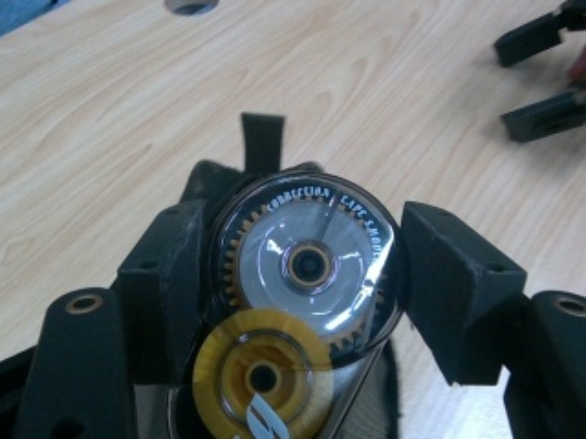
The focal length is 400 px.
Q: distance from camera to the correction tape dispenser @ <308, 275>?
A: ~9.3 cm.
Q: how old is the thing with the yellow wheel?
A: can't tell its age from the photo
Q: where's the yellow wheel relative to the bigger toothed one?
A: next to it, just below in the image
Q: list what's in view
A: correction tape dispenser, wood-grain desk, black gripper fingers
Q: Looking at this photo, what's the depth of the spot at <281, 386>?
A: ~8.2 cm.
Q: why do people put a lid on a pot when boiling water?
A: The lid traps heat, so the water boils faster.
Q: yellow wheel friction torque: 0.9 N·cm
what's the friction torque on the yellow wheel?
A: 0.9 N·cm
